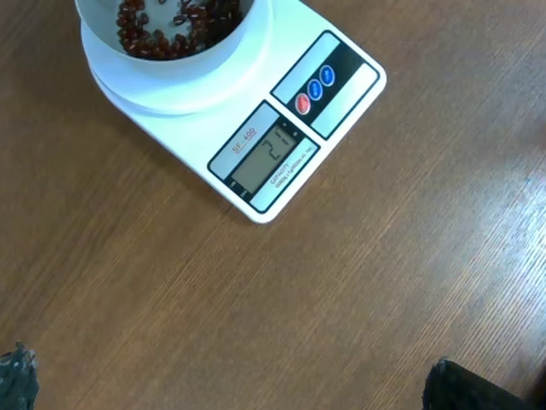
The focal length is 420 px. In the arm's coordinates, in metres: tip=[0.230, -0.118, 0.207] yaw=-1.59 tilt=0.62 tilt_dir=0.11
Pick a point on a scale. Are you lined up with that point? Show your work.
Scale: at (252, 115)
Where the gripper would land if lowered straight down: (261, 325)
Offset right in the image ≈ -0.006 m
Offset up in the image ≈ 0.155 m
Image right, in the arm's axes = (cos(yaw), sin(yaw)) = (cos(-1.59), sin(-1.59)) = (-0.019, -1.000)
Image up, in the arm's axes = (-sin(yaw), cos(yaw)) = (1.000, -0.019)
Move = offset right × image right + offset up × image up = -0.006 × (-0.019, -1.000) + 0.155 × (1.000, -0.019) = (0.155, 0.003) m
Target = tip + move = (0.230, -0.118) + (0.155, 0.003) = (0.385, -0.115) m
Distance to move = √(0.155² + 0.003²) = 0.155 m
Lined up (within 0.02 m)? 0.155 ≥ 0.02, so no
